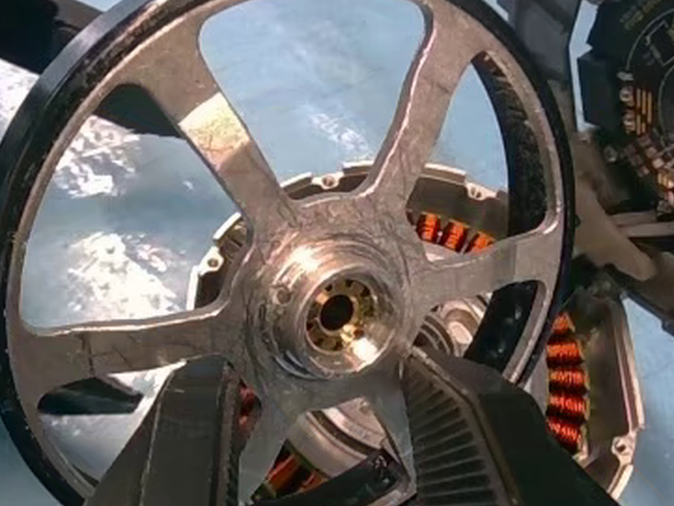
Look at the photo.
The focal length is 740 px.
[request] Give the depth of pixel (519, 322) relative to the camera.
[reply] Its depth is about 12.6 centimetres.
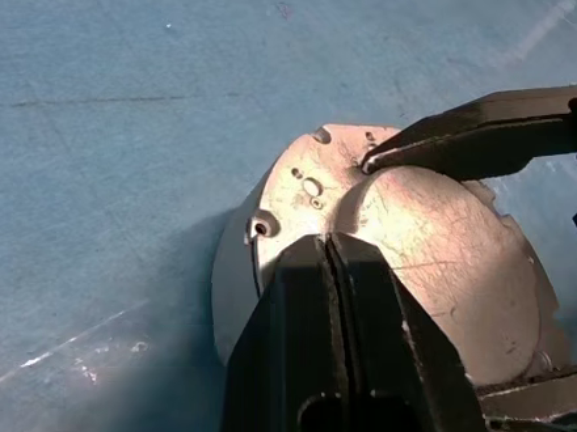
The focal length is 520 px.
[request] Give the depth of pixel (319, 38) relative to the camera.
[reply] Its depth is about 21.9 centimetres.
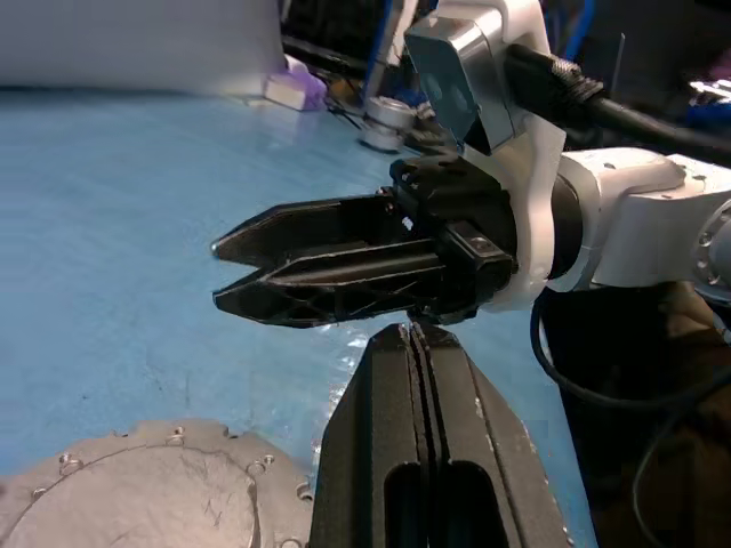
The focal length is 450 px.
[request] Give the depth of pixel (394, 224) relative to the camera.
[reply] Its depth is about 17.2 centimetres.
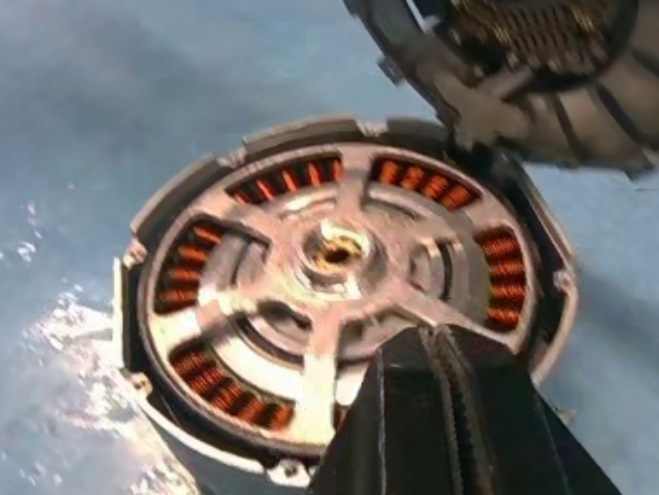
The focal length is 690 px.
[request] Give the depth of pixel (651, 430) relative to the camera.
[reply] Its depth is about 14.8 centimetres.
